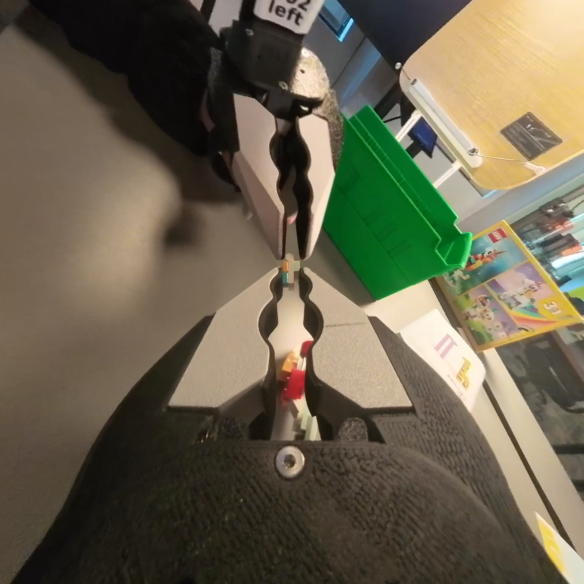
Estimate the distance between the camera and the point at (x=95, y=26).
215 millimetres
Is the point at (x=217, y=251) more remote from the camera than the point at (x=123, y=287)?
yes
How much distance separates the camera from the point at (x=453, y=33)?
439 millimetres
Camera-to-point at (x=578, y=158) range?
3587 millimetres
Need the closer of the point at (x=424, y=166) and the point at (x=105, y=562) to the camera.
the point at (x=105, y=562)
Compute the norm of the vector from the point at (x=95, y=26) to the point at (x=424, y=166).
4135 millimetres
